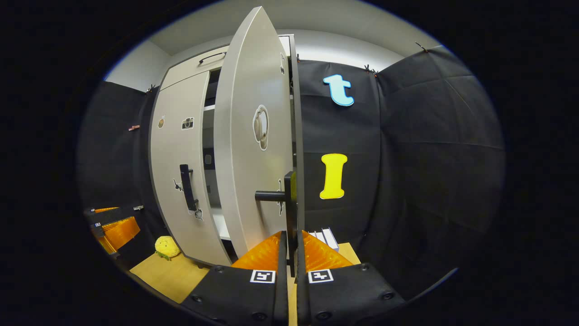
[request] distance camera pixel (334,83)
[reply] About 80.1 cm.
[request] Checking: how far is pixel (332,115) from pixel (241,166)?
[reply] About 84.0 cm.
[request] How far is pixel (332,115) from me, looking through this camera?
[reply] About 81.8 cm.
[request] Of the two, pixel (300,150) and pixel (257,249), which is closest to the camera?
[reply] Pixel (257,249).
[request] Which is farther from the spot the photo was taken from, pixel (241,166) or pixel (320,171)?
[reply] Pixel (320,171).
